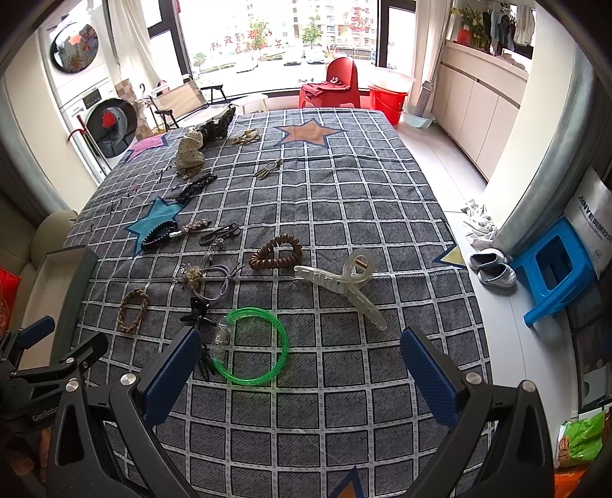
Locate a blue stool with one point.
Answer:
(555, 276)

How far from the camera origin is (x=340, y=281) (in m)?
0.22

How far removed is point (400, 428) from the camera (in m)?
0.16

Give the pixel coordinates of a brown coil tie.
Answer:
(275, 253)

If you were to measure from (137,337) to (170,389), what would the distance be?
209 millimetres

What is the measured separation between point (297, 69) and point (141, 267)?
2.18 m

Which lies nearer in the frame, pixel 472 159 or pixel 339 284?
pixel 339 284

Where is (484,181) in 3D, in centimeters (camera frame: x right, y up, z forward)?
(127.8, 55.5, 117.8)

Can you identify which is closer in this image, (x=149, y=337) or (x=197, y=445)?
(x=197, y=445)

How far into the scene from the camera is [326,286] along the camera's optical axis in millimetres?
230

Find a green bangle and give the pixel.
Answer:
(251, 351)

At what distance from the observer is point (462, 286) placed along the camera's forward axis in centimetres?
22.5

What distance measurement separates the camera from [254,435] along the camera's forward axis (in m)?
0.17

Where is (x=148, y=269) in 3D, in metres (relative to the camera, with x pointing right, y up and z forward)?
(-0.204, -0.010, 0.272)

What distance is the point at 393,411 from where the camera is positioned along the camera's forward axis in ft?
0.55

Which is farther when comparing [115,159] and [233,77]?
[233,77]

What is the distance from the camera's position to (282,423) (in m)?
0.17

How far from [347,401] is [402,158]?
39.8cm

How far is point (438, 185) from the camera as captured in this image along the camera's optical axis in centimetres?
116.0

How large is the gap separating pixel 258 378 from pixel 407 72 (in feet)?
7.22
